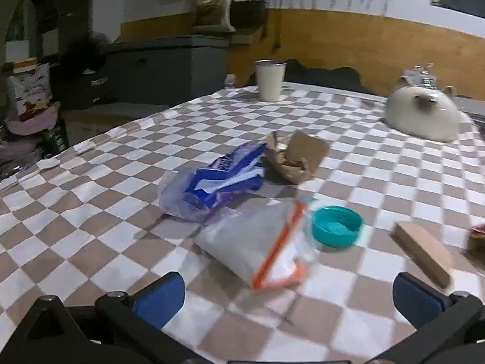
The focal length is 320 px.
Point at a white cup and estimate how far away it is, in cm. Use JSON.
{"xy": [271, 79], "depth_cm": 76.2}
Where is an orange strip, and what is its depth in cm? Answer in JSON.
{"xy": [280, 242], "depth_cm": 21.5}
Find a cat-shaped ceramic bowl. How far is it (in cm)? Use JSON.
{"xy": [423, 111], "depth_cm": 59.4}
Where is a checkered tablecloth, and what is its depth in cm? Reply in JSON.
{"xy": [57, 231], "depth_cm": 26.4}
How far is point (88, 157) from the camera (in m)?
0.43
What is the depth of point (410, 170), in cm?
46.0
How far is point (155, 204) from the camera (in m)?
0.33
